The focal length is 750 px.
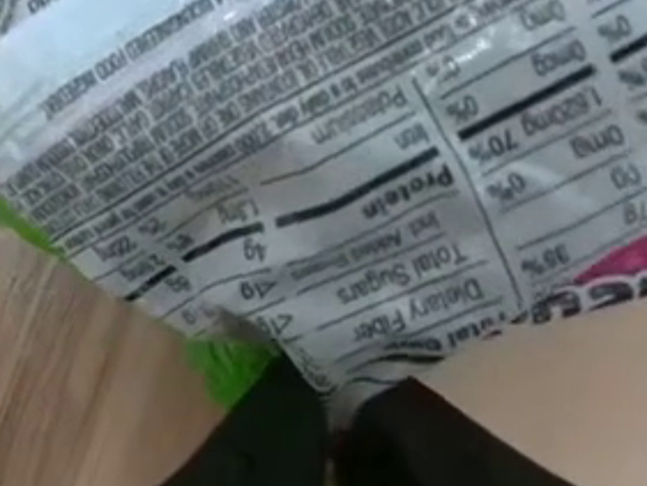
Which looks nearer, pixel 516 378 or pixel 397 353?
pixel 397 353

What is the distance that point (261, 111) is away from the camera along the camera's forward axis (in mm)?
75

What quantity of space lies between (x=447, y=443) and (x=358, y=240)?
0.88 inches

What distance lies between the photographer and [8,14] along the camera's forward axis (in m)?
0.077

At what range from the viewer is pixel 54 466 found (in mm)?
110

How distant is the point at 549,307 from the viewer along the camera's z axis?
88 millimetres

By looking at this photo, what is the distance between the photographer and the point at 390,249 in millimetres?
81

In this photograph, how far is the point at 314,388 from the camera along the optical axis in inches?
3.43

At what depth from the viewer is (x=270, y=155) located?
76 millimetres

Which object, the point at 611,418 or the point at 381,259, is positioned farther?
the point at 611,418

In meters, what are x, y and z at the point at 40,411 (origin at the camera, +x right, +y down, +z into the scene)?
(-0.043, 0.025, 0.109)

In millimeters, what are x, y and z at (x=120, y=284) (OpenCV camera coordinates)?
(-23, 5, 82)

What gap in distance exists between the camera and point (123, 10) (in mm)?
74

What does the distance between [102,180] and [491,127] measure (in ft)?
0.132

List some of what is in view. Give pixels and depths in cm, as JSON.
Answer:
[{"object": "silvery snack bag", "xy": [445, 120], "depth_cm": 7.6}]

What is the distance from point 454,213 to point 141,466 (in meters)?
0.065
